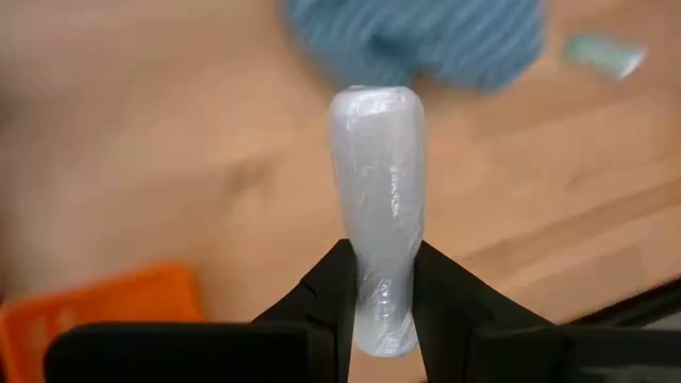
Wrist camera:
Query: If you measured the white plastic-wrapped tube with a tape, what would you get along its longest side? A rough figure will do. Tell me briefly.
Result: That's around 0.08 m.
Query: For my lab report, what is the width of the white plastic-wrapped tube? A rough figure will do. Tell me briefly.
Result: Around 0.02 m across.
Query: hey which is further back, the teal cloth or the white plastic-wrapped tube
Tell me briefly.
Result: Looks like the teal cloth.
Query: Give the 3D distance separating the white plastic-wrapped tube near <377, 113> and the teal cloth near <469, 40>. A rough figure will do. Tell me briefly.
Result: It comes to 0.23 m.
